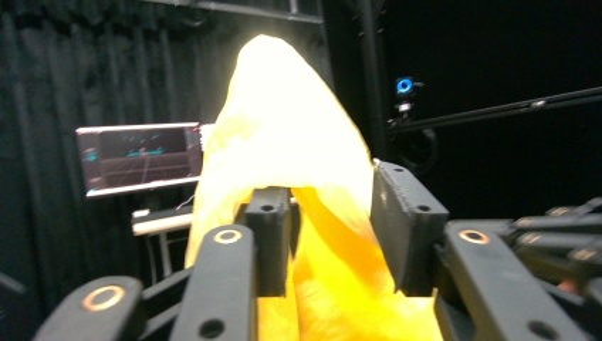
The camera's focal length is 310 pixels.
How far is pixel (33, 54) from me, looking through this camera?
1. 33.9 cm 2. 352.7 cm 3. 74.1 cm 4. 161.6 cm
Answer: 4. 161.6 cm
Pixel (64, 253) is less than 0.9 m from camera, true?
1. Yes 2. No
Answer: 2. No
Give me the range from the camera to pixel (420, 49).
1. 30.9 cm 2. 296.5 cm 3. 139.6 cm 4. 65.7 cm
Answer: 3. 139.6 cm
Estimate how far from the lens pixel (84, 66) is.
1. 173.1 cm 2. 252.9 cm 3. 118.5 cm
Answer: 1. 173.1 cm
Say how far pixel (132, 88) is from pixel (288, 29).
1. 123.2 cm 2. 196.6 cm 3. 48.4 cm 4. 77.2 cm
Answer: 1. 123.2 cm
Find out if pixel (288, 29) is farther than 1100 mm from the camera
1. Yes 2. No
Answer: 1. Yes
